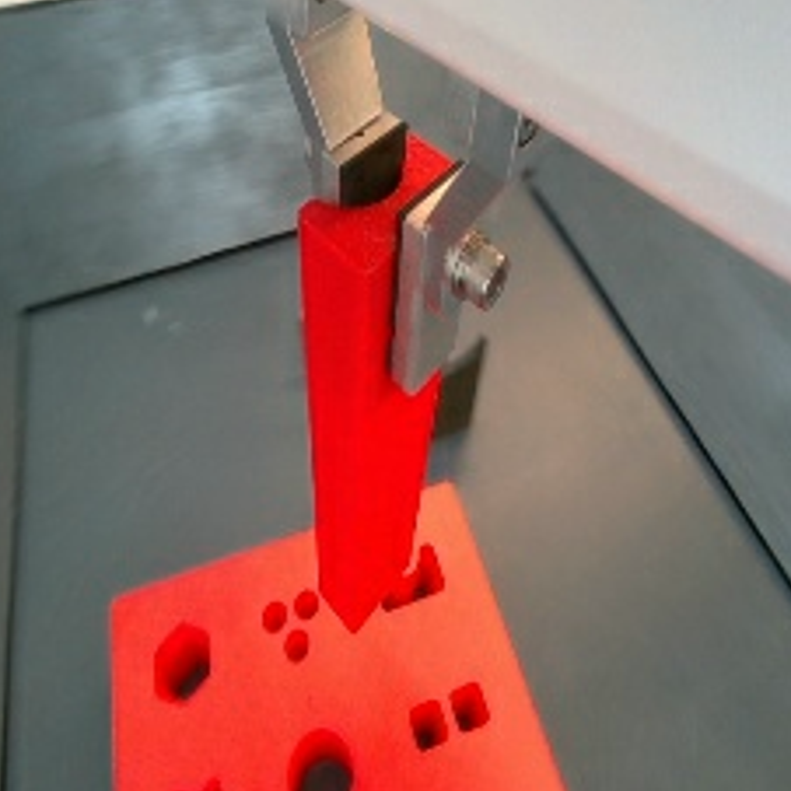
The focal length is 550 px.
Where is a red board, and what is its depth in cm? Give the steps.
Pixel: (236, 677)
Edges: (117, 692), (523, 683)
Apparent size = sqrt((523 - 117)**2 + (692 - 683)**2) = 406 px
Physical size ~ 23.2 cm
Distance = focal length * physical size / apparent size = 550 * 23.2 / 406 = 31.4 cm
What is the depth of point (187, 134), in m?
0.538
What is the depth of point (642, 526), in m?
0.413
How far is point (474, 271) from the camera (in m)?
0.115
